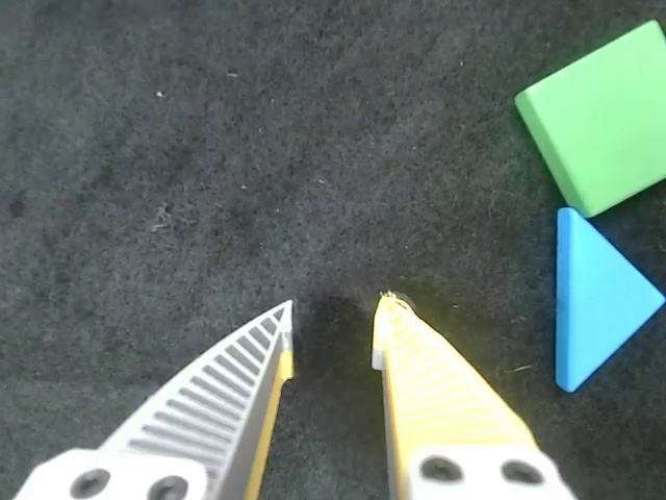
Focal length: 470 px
Prompt: What distance is the surface at column 49, row 296 from the camera at? Answer in mm.
Response: 133 mm

Prompt: Is the surface at column 506, row 45 in excess of 200 mm from the lens?
Response: no

Prompt: Checking: how far is the surface at column 359, row 210 from my camera right now? Answer in mm.
Response: 126 mm

Prompt: Depth order question: does the surface at column 456, row 449 come after the surface at column 646, row 72 going away from the camera?
Response: no

Prompt: If I'm looking through this camera, how far away is the surface at column 589, row 129? Answer in mm.
Response: 112 mm

Prompt: The surface at column 589, row 129 from the surface at column 506, row 45, distance? Answer in mm.
Response: 30 mm

